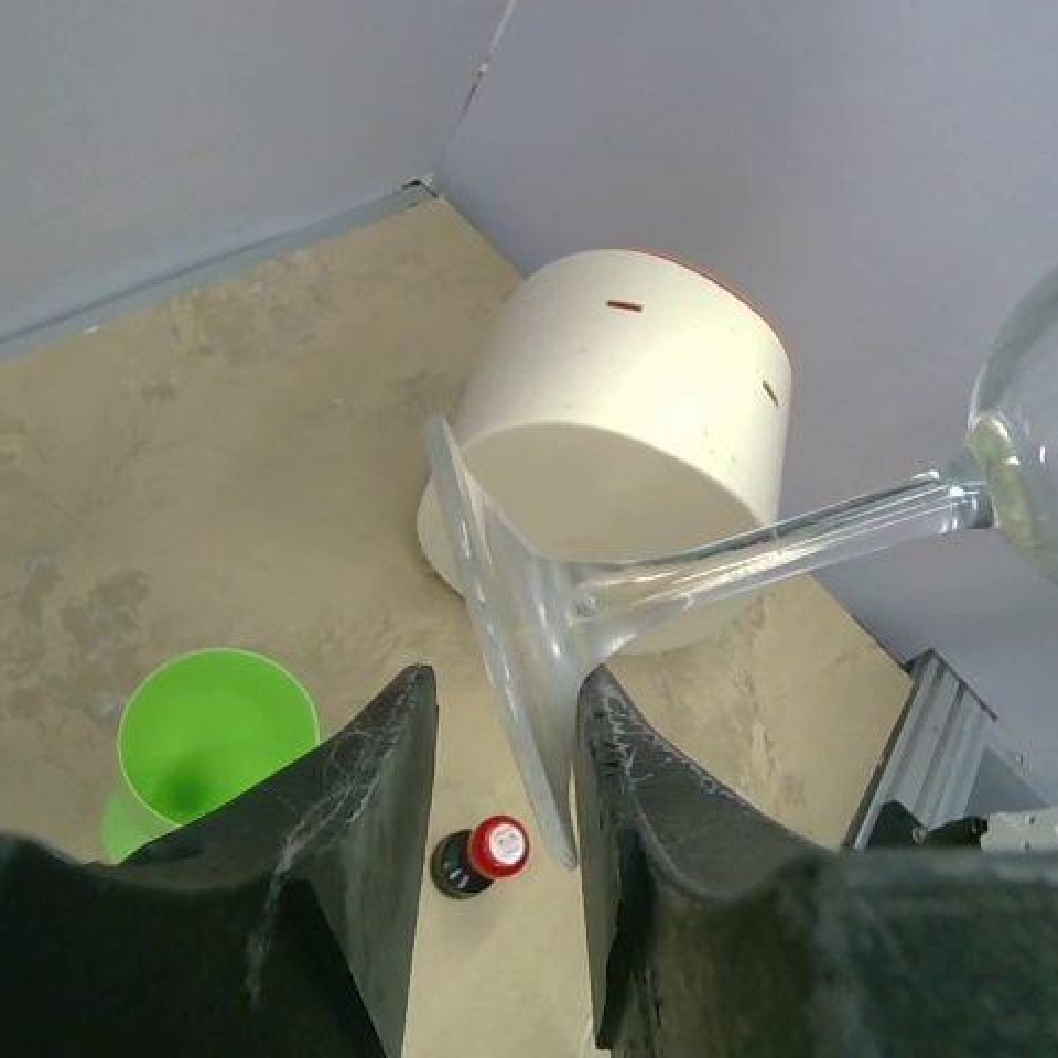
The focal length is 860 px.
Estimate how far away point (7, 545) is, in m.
0.527
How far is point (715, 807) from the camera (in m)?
0.083
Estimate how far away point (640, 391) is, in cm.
49.7
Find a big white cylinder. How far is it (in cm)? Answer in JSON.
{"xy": [620, 419], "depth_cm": 47.9}
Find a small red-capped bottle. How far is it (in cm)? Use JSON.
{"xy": [474, 858], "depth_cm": 50.4}
